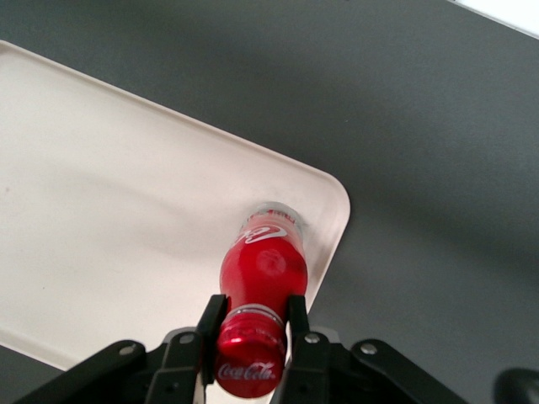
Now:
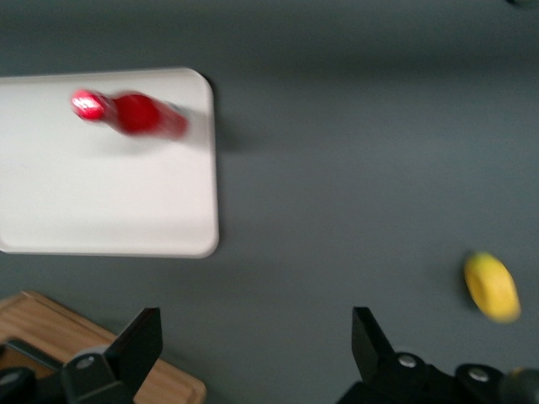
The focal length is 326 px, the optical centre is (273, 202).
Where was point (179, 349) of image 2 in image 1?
out of view
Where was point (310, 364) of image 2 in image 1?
out of view
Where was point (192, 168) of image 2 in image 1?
hidden
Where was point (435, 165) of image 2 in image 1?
out of view
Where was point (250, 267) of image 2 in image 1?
out of view
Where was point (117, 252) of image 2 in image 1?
hidden
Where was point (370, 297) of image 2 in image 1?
out of view
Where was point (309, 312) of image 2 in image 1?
out of view
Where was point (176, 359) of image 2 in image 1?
out of view
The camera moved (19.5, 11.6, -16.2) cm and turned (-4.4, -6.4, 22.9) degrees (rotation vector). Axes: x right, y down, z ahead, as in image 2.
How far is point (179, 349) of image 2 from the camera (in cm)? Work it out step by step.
Match in image 1: out of view, so can't triangulate
Estimated depth ~ 51.4 cm
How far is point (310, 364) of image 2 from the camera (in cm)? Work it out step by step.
Match in image 1: out of view, so can't triangulate
Estimated depth ~ 50.1 cm
